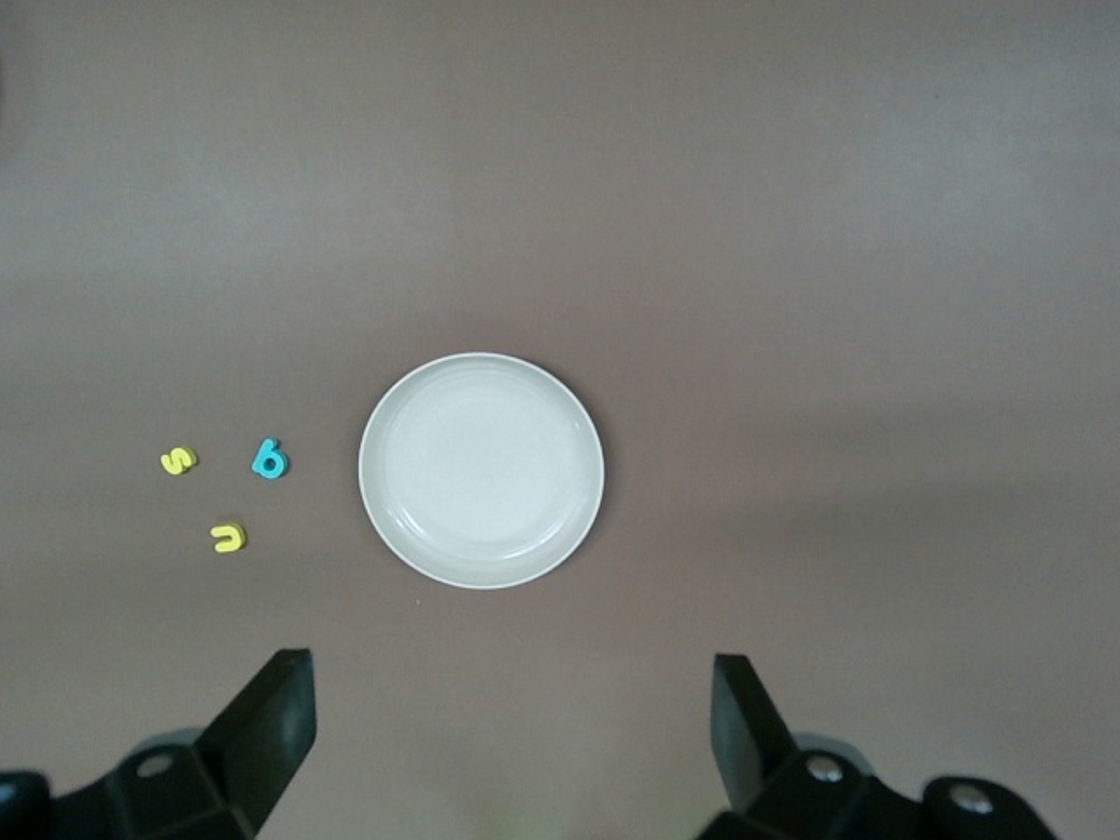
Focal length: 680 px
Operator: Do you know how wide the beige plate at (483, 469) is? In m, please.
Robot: 0.200 m.
